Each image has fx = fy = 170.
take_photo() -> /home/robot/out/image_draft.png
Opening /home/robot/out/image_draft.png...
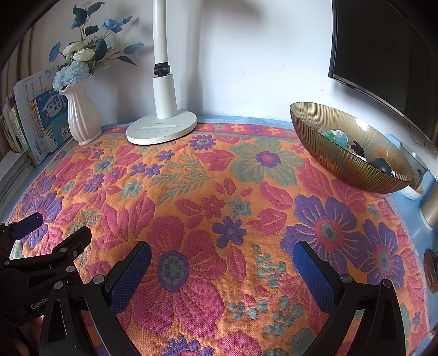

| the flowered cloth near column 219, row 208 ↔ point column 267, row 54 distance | 0.384 m. |
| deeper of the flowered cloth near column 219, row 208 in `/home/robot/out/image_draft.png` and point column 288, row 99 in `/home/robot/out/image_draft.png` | Point column 288, row 99 in `/home/robot/out/image_draft.png`. |
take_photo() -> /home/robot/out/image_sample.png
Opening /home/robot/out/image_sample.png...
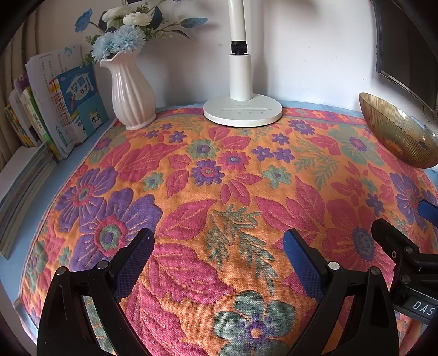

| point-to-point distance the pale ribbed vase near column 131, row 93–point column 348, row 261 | 0.394 m. |
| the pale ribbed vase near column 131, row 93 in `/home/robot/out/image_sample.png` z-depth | 0.255 m. |
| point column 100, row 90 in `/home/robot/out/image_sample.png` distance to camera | 0.368 m. |
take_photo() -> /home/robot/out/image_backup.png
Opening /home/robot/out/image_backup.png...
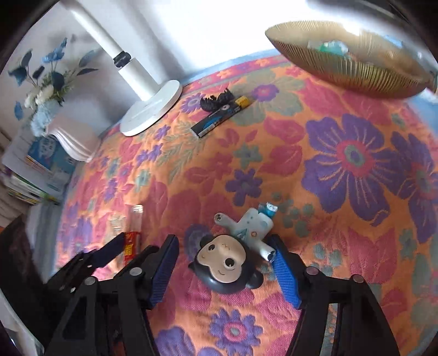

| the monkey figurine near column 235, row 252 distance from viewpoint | 0.094 m. |
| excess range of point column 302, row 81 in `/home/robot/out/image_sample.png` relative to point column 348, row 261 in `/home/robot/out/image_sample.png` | 0.242 m. |
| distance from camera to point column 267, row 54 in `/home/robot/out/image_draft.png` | 0.289 m. |
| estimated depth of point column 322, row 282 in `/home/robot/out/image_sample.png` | 0.056 m. |
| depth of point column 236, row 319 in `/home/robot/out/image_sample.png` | 0.088 m. |
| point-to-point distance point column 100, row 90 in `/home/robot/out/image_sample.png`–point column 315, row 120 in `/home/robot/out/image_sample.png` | 0.585 m. |
